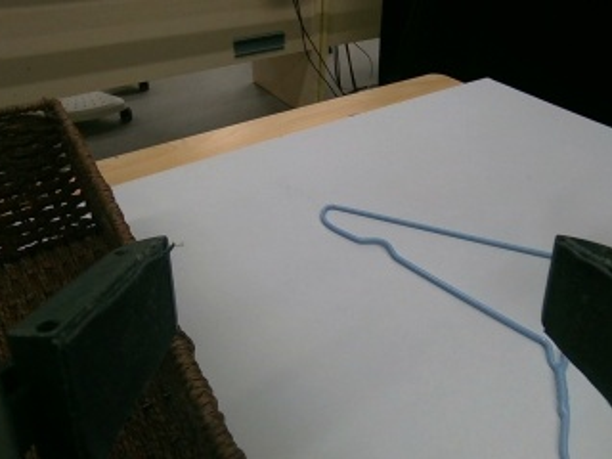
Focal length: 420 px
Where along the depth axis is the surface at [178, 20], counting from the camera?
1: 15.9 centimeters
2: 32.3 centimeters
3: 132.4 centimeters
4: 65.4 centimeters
3: 132.4 centimeters
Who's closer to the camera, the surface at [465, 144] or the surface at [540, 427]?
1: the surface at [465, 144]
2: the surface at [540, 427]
2: the surface at [540, 427]
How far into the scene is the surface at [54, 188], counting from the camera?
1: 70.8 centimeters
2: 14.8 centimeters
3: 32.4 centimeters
3: 32.4 centimeters
